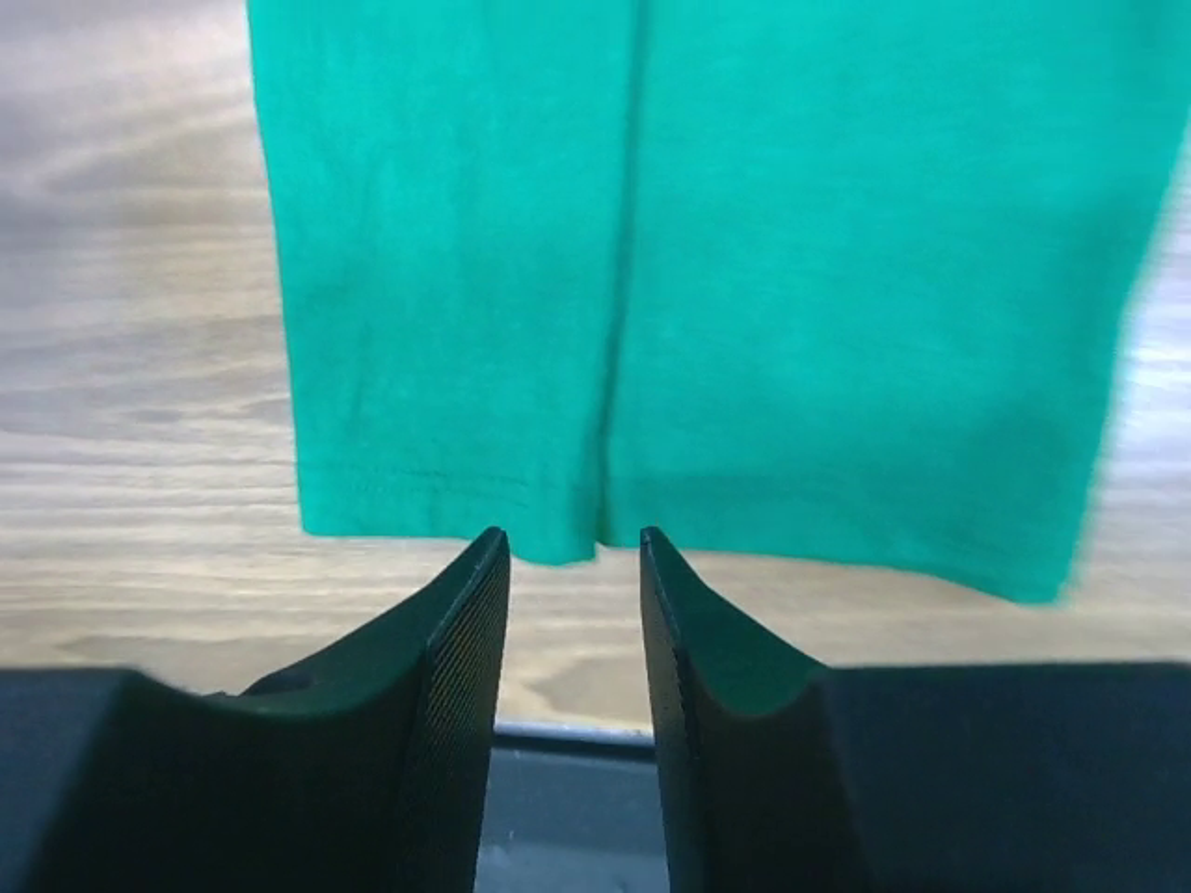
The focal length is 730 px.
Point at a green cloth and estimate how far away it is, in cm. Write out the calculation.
Location: (741, 274)
Endpoints: (283, 301), (1124, 301)
Apparent size = 1124 − 283 = 841 px
True size ≈ 21.8 cm
Depth = focal length × true size ÷ apparent size = 730 × 21.8 ÷ 841 = 18.9 cm
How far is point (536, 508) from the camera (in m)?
0.214
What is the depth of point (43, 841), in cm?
3.2
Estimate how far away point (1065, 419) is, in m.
0.178
